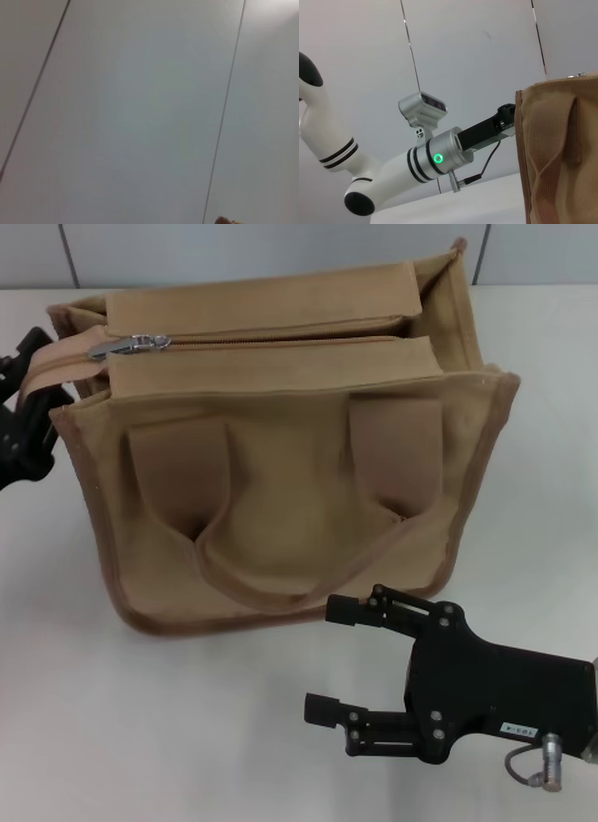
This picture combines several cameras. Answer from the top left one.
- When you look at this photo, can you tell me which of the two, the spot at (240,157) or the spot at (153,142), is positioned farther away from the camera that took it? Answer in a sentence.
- The spot at (240,157) sits farther back.
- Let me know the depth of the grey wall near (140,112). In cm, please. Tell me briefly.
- 49.6 cm.
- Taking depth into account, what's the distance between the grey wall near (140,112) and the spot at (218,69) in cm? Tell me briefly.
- About 24.1 cm.
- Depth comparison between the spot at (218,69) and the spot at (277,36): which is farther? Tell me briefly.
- Probably the spot at (277,36).
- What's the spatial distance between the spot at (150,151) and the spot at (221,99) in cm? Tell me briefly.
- About 23.0 cm, straight-line.
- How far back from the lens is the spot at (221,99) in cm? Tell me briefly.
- Around 63.5 cm.
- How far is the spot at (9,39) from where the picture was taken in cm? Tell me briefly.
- Around 37.6 cm.
